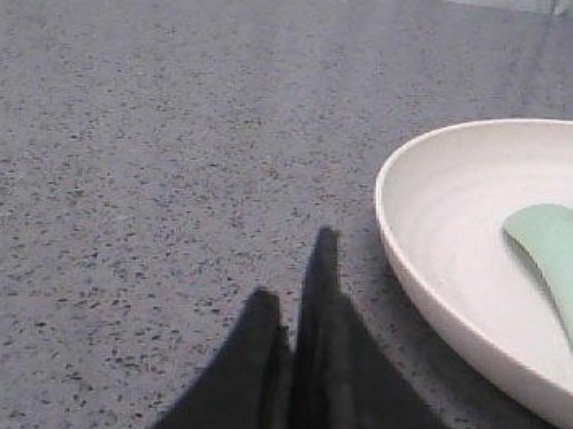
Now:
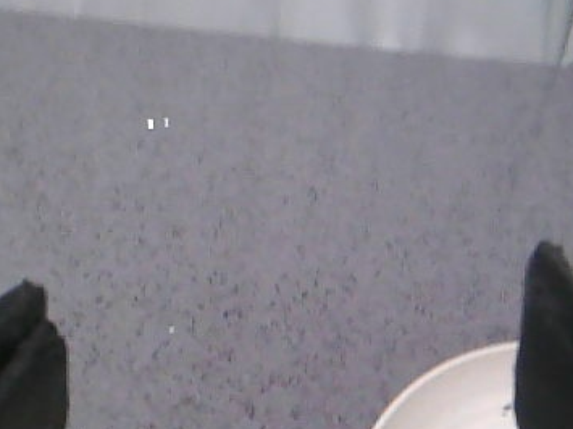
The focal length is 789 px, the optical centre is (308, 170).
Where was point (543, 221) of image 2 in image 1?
[544, 95]
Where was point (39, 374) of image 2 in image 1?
on the gripper
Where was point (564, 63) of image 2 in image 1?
[556, 12]
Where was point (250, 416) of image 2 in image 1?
[274, 179]
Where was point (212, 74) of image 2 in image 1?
out of view
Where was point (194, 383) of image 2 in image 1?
[218, 157]
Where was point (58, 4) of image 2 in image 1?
out of view
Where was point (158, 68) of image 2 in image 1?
out of view
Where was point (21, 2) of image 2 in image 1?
out of view
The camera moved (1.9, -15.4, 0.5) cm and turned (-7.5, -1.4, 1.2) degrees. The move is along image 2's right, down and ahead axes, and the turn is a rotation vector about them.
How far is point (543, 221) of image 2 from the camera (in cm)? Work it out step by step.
Match in image 1: (544, 95)
Lens distortion: small
With the camera's turn undone = (544, 95) rotated by (7.5, 1.4, -1.2) degrees = (568, -17)
Parallax in y = -17 − 221 = -238 px
Pixels from centre = -17 − 170 = -187 px
Depth = (focal length × move down − pixels from centre × move ahead) ÷ parallax = (789 × (-15.4) − (-187) × 0.5) ÷ (-238) = (-12150.6 − (-93.5)) ÷ (-238) = -12057.1 ÷ (-238) = 50.7 cm
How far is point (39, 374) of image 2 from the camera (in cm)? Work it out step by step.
Match in image 1: it moves with the camera, so can't triangulate
Depth ≈ 9.6 cm
